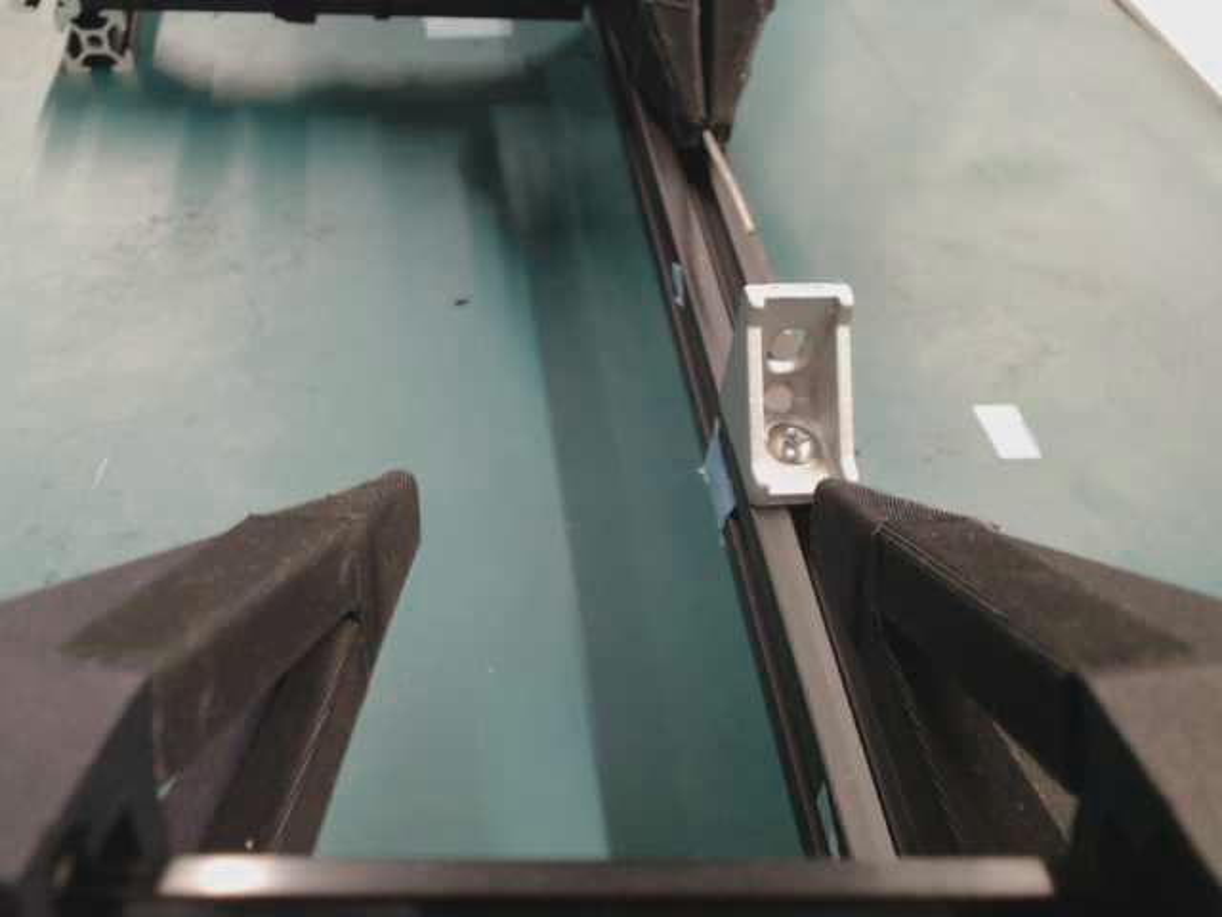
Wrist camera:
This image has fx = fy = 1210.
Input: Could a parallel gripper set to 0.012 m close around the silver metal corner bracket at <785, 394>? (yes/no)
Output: no
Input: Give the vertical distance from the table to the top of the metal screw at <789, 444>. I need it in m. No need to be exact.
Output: Its top is 0.04 m up.
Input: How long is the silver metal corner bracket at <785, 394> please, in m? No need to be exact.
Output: That's around 0.04 m.
